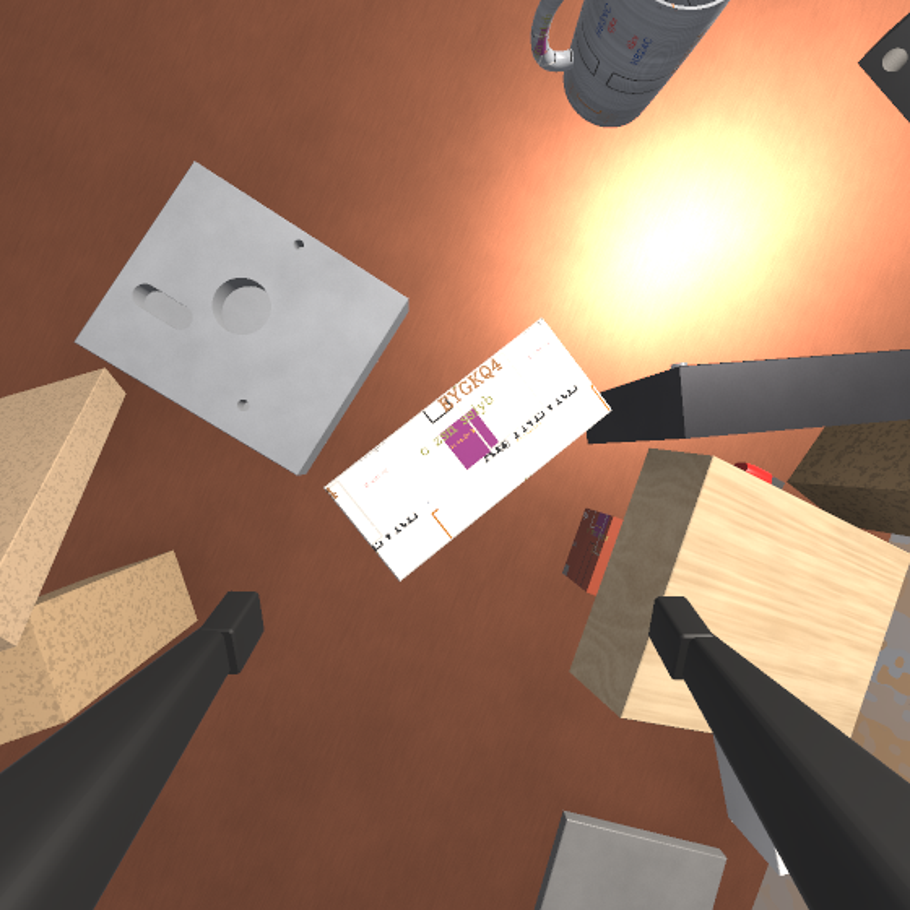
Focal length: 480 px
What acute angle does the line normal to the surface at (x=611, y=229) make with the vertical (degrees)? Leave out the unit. 0
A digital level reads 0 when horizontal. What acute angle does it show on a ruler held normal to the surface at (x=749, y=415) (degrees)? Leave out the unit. 90
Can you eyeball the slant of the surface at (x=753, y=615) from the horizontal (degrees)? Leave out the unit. 17
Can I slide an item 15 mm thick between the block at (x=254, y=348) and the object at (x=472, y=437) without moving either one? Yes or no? yes
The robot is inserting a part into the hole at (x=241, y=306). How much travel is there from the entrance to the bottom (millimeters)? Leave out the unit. 14
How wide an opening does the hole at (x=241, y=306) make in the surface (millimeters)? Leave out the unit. 33
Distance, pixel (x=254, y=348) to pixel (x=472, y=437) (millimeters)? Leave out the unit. 143
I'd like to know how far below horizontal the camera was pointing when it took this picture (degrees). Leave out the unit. 85
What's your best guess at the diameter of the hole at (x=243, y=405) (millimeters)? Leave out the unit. 7
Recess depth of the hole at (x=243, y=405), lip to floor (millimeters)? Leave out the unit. 11
